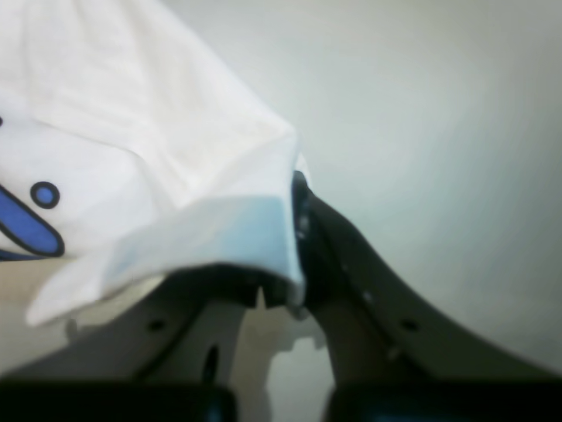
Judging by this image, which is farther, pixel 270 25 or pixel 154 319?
pixel 270 25

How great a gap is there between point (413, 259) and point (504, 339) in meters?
0.110

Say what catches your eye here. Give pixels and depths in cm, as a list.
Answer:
- t-shirt (120,141): 15.2 cm

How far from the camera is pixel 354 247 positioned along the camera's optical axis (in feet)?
0.272

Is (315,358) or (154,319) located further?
(315,358)

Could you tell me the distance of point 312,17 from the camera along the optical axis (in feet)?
0.586

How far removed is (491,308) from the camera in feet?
0.746

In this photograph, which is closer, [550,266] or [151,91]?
[151,91]

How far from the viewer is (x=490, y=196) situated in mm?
214

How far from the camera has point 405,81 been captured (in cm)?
19.2

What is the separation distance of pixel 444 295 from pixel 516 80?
0.155 m

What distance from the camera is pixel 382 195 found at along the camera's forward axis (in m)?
0.198

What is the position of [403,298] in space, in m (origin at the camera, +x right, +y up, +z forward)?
(0.025, -0.018, 0.065)

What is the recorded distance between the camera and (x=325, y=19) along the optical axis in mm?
179

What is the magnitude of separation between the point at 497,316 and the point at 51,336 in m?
0.282

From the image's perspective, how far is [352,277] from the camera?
0.071 m

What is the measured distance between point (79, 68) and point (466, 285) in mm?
258

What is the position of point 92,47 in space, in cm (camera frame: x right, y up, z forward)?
(-8.0, 7.0, 14.2)
